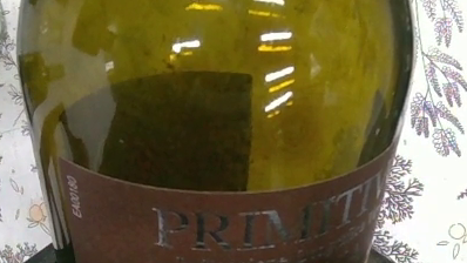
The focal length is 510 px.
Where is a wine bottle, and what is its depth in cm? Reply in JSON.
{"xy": [216, 20], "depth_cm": 6.8}
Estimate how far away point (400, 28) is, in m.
0.08
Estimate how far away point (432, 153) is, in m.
0.23
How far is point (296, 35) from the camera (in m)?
0.07
